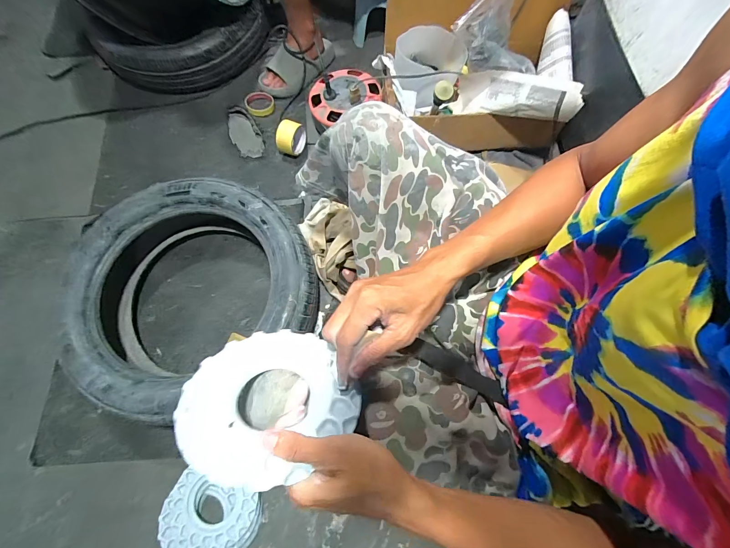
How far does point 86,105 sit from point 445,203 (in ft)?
4.094

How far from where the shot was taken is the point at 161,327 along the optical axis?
77.8cm

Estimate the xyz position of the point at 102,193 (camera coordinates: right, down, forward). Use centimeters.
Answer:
(-74.8, -22.9, 91.0)

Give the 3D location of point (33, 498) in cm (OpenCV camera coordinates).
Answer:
(-69.0, 46.6, 66.4)

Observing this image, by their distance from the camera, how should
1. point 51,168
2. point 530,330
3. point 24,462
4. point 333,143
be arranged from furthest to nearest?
point 51,168
point 24,462
point 333,143
point 530,330

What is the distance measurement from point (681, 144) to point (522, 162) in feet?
2.748

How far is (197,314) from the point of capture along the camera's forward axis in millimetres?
789

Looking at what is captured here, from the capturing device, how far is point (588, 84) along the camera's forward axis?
749 mm

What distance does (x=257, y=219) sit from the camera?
2.253ft

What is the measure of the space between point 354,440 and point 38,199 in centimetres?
125.5

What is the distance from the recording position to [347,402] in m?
0.314

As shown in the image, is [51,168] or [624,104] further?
[51,168]

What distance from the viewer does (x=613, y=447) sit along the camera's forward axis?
257mm

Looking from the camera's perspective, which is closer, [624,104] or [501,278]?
[501,278]

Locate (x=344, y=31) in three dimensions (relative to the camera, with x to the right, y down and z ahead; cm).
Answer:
(-6.8, -81.5, 107.3)

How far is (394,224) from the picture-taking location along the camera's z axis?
420 millimetres

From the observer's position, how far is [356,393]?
0.326 m

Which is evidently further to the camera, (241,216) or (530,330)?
(241,216)

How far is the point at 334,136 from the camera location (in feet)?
1.306

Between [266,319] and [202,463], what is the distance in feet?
1.237

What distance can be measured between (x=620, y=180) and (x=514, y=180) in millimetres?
685

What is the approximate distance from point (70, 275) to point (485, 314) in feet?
2.628

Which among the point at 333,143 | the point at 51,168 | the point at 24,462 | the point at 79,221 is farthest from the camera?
the point at 51,168
